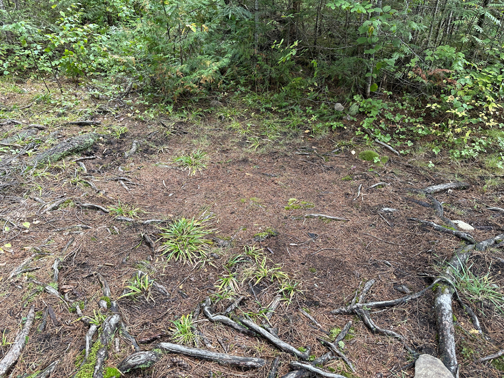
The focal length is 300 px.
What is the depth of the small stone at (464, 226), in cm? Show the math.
Opposite edges: (451, 220), (473, 230)
True size ≈ 27.8 cm
Size in the image = √((473 - 451)² + (230 - 220)²) = 24 px
Depth = focal length · true size / size in the image = 300 · 27.8 / 24 = 347.5 cm
